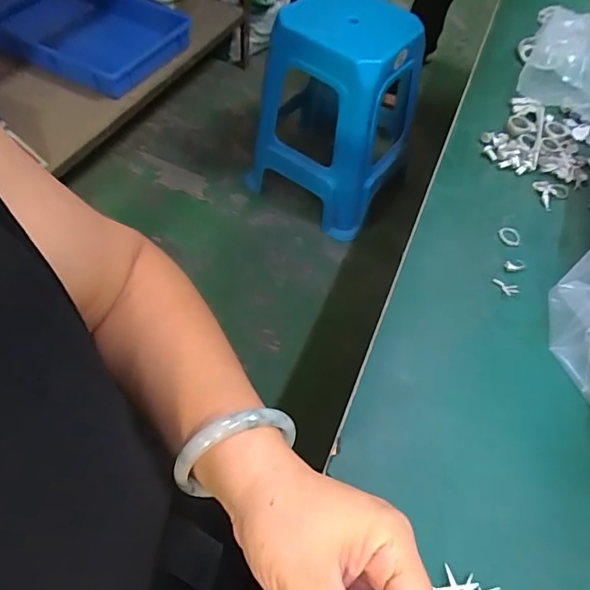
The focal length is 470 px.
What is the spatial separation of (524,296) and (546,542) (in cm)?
19.7

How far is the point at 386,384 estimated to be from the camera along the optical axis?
1.103 ft

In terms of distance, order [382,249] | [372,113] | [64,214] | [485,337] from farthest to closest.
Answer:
1. [382,249]
2. [372,113]
3. [485,337]
4. [64,214]

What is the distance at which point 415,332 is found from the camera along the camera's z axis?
36.5 cm

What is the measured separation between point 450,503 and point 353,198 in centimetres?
111.5

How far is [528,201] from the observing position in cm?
46.6

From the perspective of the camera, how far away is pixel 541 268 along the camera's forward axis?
410mm

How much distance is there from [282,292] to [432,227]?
2.759 ft

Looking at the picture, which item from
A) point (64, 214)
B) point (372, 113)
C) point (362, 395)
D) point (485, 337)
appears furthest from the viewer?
point (372, 113)

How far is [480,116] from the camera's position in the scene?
53.3cm

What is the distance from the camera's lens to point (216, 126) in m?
1.647

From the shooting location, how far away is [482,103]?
55.3 cm

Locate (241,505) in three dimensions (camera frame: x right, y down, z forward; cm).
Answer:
(-2.4, 9.7, 21.0)

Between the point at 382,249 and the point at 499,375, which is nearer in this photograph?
the point at 499,375

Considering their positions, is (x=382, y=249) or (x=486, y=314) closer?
(x=486, y=314)

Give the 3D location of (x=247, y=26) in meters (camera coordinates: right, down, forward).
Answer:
(-0.156, -0.923, 1.741)

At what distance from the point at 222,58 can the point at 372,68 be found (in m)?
0.954

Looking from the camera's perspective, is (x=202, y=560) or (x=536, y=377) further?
(x=536, y=377)

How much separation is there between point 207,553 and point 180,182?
134.0 cm

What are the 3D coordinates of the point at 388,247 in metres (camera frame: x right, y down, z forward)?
(0.266, -0.126, 1.310)

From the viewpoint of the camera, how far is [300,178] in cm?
136.3

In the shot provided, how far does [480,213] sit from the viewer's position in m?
0.444

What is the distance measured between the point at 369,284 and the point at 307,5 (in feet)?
2.157
